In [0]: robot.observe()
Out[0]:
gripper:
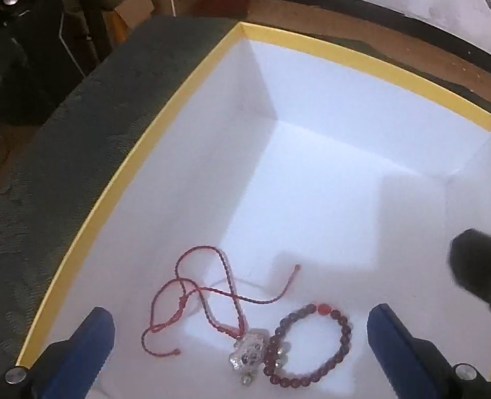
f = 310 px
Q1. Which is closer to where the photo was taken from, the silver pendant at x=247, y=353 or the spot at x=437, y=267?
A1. silver pendant at x=247, y=353

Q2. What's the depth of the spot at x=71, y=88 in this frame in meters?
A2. 0.866

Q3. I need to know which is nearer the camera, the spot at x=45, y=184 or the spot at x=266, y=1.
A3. spot at x=45, y=184

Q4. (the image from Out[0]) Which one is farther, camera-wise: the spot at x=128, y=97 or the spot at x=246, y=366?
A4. spot at x=128, y=97

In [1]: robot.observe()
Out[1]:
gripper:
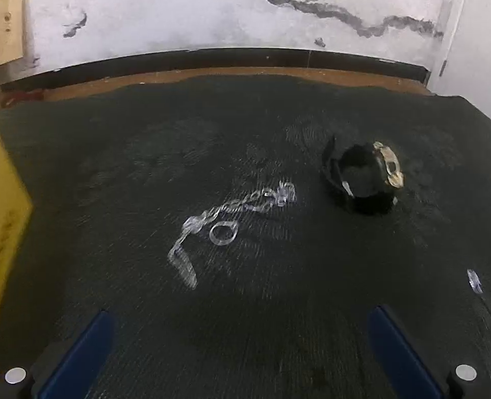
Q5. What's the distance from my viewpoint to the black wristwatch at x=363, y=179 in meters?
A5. 0.253

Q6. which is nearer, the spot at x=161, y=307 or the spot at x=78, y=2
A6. spot at x=161, y=307

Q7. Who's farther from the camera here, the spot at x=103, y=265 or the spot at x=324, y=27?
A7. spot at x=324, y=27

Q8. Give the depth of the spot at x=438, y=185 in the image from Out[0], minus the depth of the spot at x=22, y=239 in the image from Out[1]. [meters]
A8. 0.076

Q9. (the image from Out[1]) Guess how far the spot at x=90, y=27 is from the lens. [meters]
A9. 1.201

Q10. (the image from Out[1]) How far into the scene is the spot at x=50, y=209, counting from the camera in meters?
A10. 0.235

